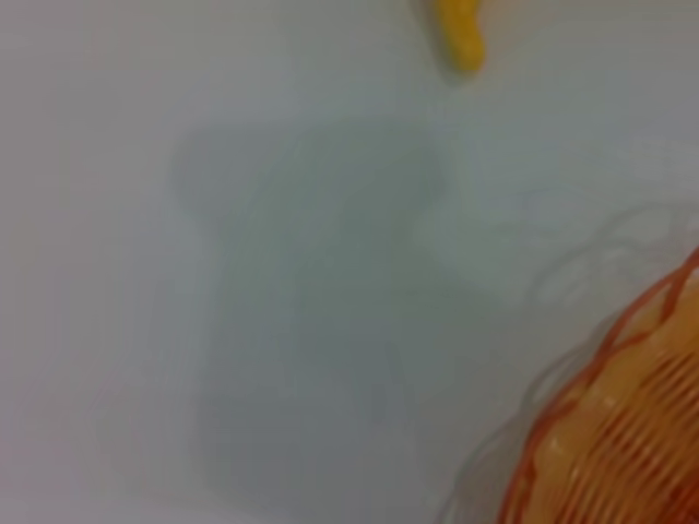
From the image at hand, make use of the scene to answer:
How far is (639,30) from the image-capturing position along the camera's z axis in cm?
30.2

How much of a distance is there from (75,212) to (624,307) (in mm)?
250

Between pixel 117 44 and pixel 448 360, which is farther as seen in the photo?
pixel 117 44

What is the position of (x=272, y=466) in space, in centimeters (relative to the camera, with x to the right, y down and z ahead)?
(-2.8, 8.2, 27.2)

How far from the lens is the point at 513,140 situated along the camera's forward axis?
296 mm

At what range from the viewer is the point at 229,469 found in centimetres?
27.5

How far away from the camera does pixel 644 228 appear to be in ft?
0.90

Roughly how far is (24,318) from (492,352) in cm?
21.2

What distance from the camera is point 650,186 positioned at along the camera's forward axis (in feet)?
0.92

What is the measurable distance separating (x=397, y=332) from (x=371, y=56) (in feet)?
0.45

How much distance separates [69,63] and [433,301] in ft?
0.74

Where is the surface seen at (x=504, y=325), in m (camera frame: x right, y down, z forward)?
(0.066, 0.025, 0.272)

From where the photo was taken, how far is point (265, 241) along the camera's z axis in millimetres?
303

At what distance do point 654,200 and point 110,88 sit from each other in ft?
0.86

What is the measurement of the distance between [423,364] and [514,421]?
42 mm

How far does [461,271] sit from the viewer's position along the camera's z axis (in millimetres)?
284

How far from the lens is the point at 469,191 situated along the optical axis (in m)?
0.29

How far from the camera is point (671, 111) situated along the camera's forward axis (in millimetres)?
289

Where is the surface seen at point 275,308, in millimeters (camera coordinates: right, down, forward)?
(-29, 19, 293)
